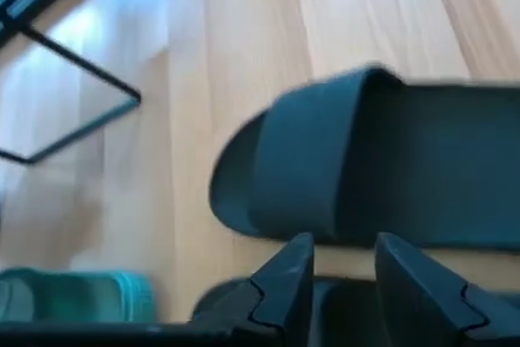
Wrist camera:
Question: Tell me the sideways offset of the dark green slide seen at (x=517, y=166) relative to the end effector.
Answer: right by 9 cm

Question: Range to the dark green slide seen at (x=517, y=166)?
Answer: 18 cm

